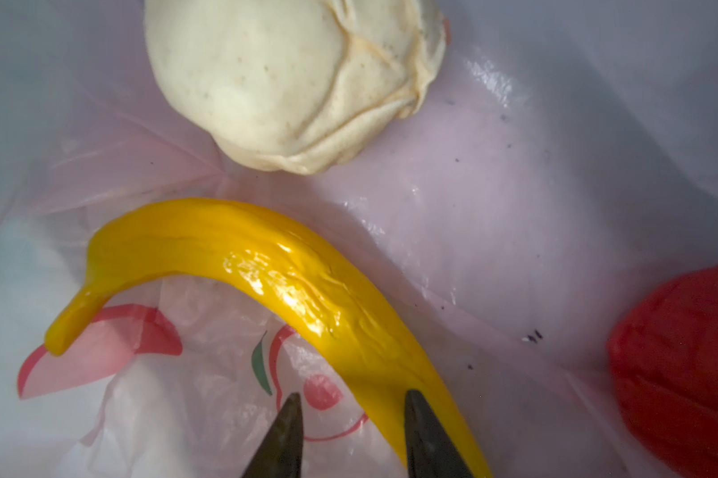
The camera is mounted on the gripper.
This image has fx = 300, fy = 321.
Query: Which direction, right or left in the image, do you nudge the red fruit at column 688, row 347 to move it farther from the yellow banana at column 236, row 243?
Result: right
Query: In a mirror-image copy of the picture, is the red fruit at column 688, row 347 farther right than the yellow banana at column 236, row 243?
Result: no
Query: With pixel rows counted downward from the top edge, which has the larger row number, the red fruit at column 688, row 347 or the yellow banana at column 236, row 243?
Result: the red fruit
Query: Is the pink plastic bag at column 572, row 177 neither right of the centre nor in the exact middle of the photo?
Result: no
